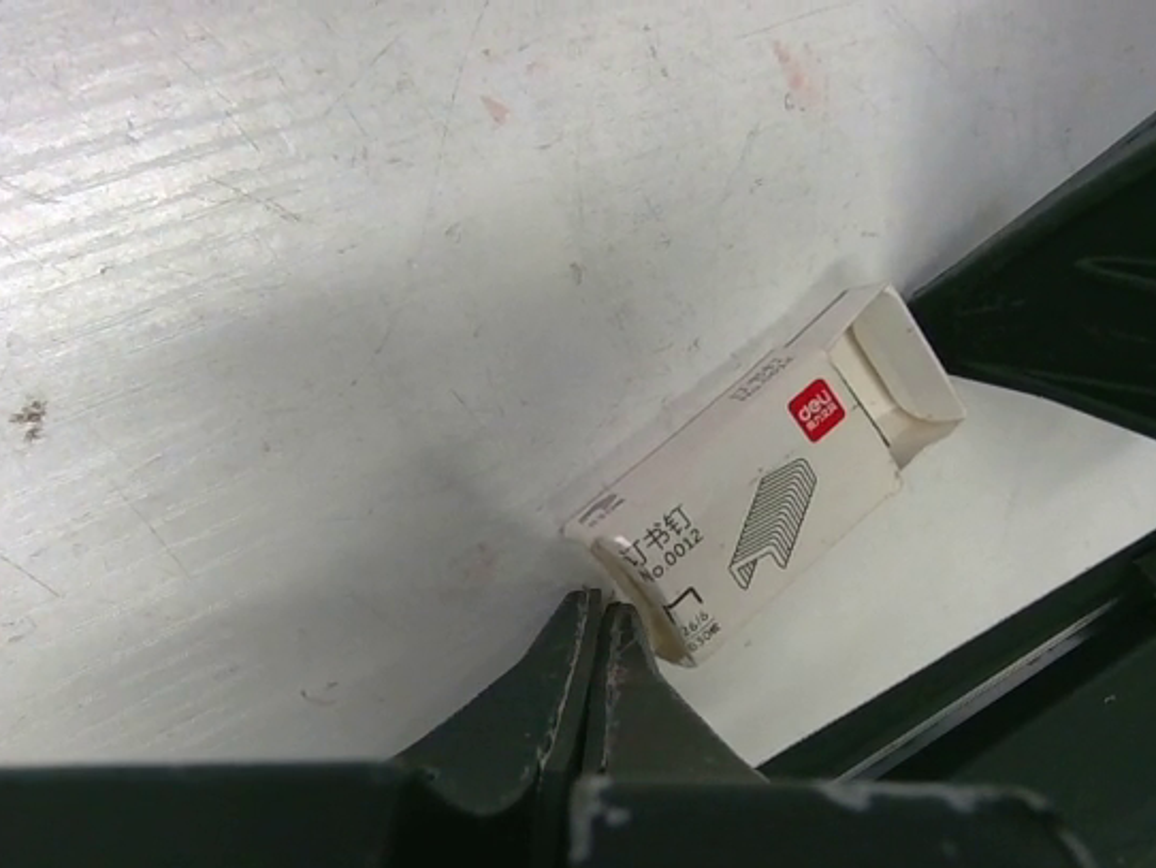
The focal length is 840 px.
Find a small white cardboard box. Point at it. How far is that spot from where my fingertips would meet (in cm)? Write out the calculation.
Where the fingertips would meet: pixel (600, 618), depth: about 14.9 cm
Small white cardboard box: pixel (758, 485), depth: about 14.0 cm
Forward = object depth - fingertip depth = 14.0 - 14.9 = -0.9 cm
Right of the fingertips: about 2.6 cm
Down from the fingertips: about -2.3 cm
Distance = sqrt(forward^2 + right^2 + down^2) = sqrt((-0.9)^2 + 2.6^2 + (-2.3)^2) = 3.6 cm
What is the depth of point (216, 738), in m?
0.13
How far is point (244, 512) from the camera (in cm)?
12.6
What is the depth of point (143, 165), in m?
0.11
